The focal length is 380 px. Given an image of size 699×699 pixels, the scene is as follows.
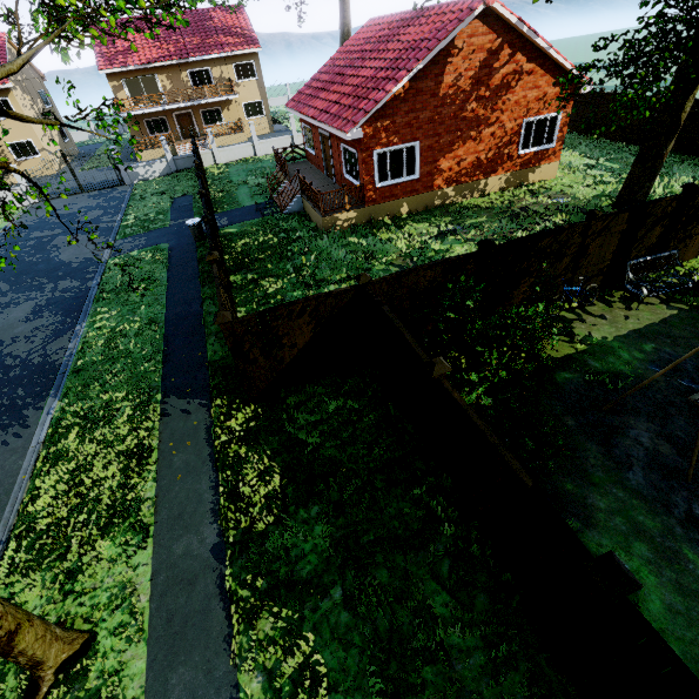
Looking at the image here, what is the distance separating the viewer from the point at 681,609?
5084mm

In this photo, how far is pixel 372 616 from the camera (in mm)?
5492

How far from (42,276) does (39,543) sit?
1401 centimetres

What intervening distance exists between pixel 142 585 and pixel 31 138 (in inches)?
1627

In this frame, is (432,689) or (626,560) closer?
(432,689)

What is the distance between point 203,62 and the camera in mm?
32876

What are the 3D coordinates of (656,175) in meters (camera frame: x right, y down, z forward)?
(11.16, -6.34, 13.69)

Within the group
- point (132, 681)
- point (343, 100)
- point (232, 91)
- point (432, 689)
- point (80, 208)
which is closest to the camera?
point (432, 689)

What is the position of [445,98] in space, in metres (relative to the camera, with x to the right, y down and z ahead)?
(3.73, -9.77, 14.53)

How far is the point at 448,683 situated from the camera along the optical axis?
15.5 ft

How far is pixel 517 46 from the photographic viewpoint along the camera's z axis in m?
14.3

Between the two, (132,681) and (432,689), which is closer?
(432,689)

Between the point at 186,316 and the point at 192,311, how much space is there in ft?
0.92

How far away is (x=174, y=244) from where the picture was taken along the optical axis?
1735cm

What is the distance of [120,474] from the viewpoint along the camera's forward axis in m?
7.99

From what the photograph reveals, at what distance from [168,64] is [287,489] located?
39669mm

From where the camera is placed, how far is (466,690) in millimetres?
4783

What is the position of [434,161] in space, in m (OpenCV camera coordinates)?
(3.57, -7.97, 15.87)

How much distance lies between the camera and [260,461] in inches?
304

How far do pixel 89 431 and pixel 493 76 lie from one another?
720 inches

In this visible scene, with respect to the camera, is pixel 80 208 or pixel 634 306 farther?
pixel 80 208

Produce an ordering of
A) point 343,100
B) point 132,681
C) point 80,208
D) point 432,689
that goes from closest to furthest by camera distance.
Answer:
point 432,689 → point 132,681 → point 343,100 → point 80,208

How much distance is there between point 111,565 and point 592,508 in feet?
26.8
